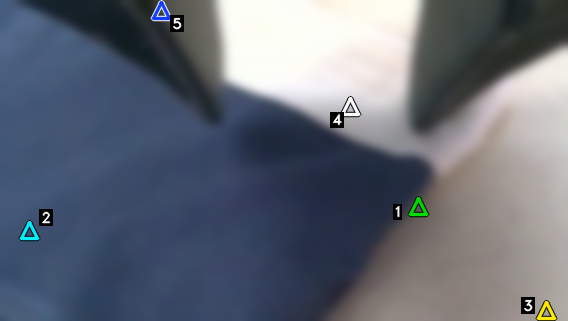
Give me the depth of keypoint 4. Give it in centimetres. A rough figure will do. 17
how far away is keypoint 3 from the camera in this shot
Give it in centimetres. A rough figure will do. 11
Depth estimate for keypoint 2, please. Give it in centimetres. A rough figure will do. 16
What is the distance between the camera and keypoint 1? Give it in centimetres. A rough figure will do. 14
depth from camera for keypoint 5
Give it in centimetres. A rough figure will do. 8
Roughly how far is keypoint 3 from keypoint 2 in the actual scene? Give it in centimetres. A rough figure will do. 13
